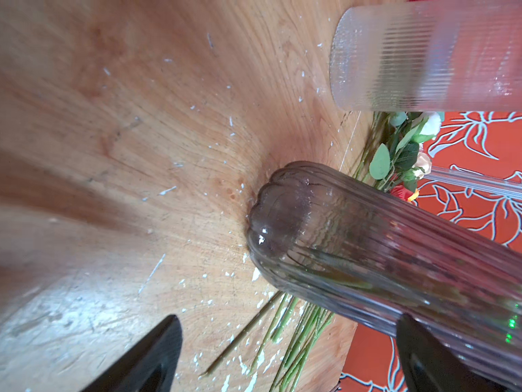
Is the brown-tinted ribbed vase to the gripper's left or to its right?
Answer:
Measured against the claw, the brown-tinted ribbed vase lies right.
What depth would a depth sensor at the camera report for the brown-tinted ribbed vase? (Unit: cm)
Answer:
The depth of the brown-tinted ribbed vase is 14 centimetres.
